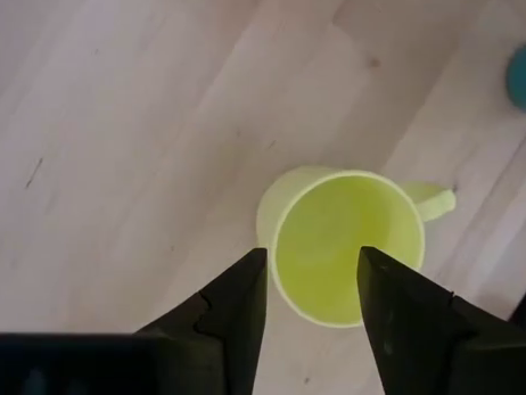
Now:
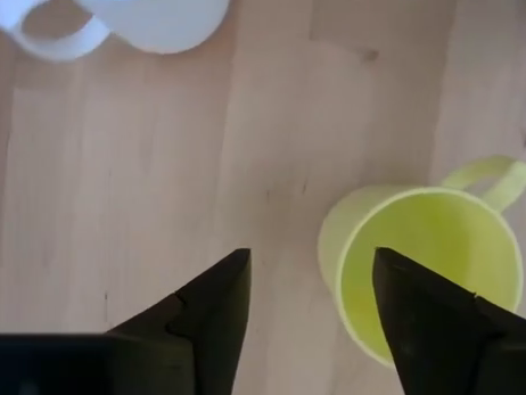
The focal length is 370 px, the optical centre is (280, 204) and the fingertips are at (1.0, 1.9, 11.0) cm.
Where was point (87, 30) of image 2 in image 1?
out of view
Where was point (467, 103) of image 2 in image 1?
[427, 138]
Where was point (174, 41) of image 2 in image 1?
out of view
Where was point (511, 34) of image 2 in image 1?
[479, 104]
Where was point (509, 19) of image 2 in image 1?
[483, 92]
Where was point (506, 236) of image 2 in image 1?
[418, 237]
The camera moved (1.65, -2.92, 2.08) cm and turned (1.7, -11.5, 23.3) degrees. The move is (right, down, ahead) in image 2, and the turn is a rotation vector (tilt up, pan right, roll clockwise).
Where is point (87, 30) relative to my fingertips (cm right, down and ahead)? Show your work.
In image 1: out of view, so can't triangulate
Estimated depth ≈ 22.4 cm
Right of the camera ≈ -11.9 cm
Down from the camera ≈ -10.7 cm
From the fingertips = (right, down, depth) - fingertips = (-11.9, -10.7, 22.4) - (1.0, 1.9, 11.0) = (-12.9, -12.6, 11.4) cm
Between the fingers? no
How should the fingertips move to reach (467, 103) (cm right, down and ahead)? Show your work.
In image 1: (427, 138)
Lens distortion: small
Corrected for the turn = (427, 138) rotated by (-1.7, 11.5, -23.3) degrees = (477, 70)
Disparity in y = 70 - 103 = -33 px
Pixels from centre = 70 - 204 = -134 px
Depth = (focal length * move down - pixels from centre * move ahead) / disparity = (370 * (-2.92) - (-134) * 2.08) / (-33) = (-1080.4 - (-278.72)) / (-33) = -801.68 / (-33) = 24.3 cm
Right of the camera = (x - centre x) * depth / focal length = (467 - 280) * 24.3 / 370 = 12.3 cm
Down from the camera = (y - centre y) * depth / focal length = (103 - 204) * 24.3 / 370 = -6.6 cm
From the fingertips = (right, down, depth) - fingertips = (12.3, -6.6, 24.3) - (1.0, 1.9, 11.0) = (11.3, -8.5, 13.3) cm
Between the fingers? no
